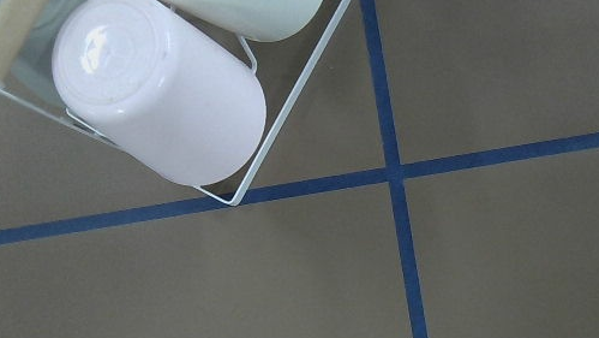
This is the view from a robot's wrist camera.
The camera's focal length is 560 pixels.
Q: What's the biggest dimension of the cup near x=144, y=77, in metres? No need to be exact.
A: The actual length of the cup near x=144, y=77 is close to 0.10 metres.
